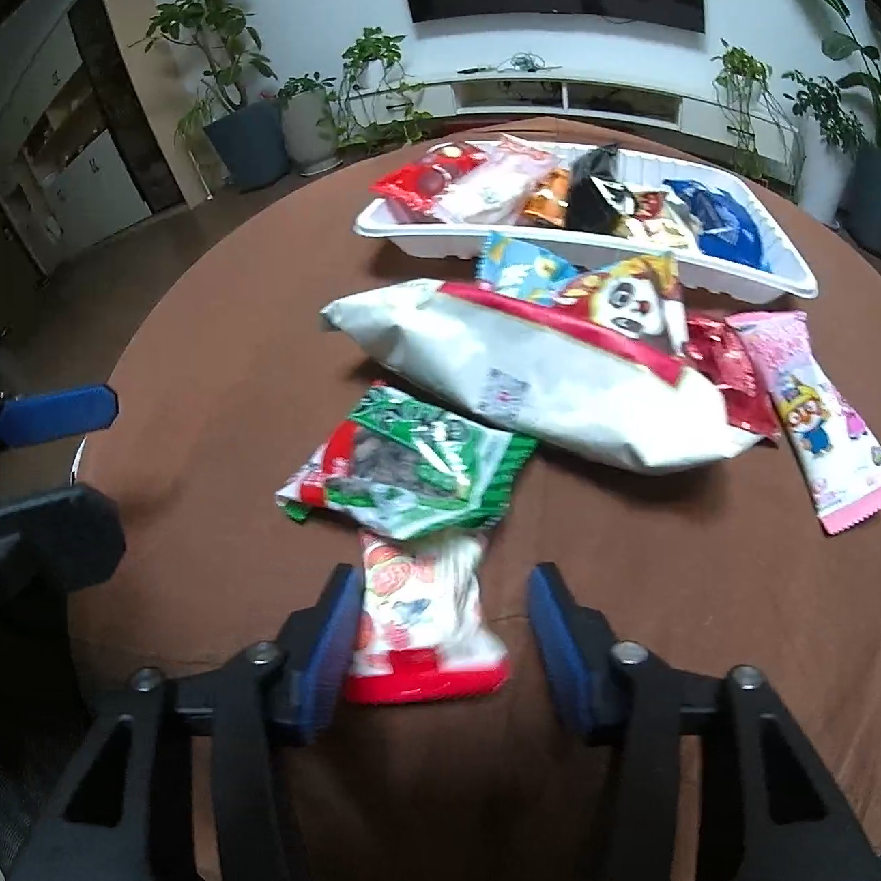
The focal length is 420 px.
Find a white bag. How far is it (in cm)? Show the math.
Pixel: (495, 358)
Endpoints: (521, 431), (558, 327)
Apparent span = sqrt((558 - 521)^2 + (431 - 327)^2) = 110 px
True span: about 3.8 cm
Distance from the camera = focal length * true span / apparent span = 420 * 3.8 / 110 = 14.5 cm
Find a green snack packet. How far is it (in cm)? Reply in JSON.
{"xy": [411, 469], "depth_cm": 13.7}
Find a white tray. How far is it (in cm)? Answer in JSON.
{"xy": [427, 241], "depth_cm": 20.9}
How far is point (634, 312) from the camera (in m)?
0.144
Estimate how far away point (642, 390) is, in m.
0.120
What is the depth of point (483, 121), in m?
1.376
